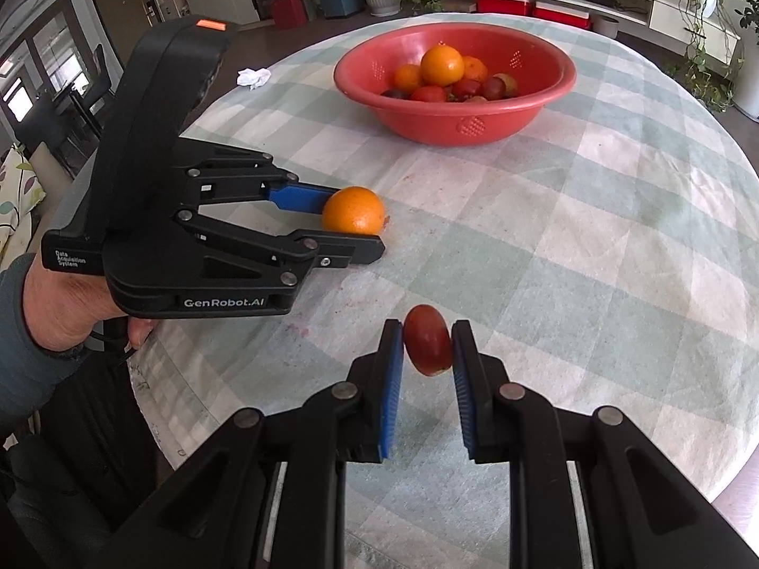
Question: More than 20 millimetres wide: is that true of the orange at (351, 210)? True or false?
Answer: True.

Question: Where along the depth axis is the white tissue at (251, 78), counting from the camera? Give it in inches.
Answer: Roughly 13.9 inches.

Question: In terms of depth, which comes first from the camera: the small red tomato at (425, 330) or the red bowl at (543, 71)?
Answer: The small red tomato.

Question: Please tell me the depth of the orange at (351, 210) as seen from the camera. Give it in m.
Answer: Roughly 0.174 metres.

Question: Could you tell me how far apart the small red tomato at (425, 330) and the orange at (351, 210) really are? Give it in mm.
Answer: Roughly 86 millimetres.

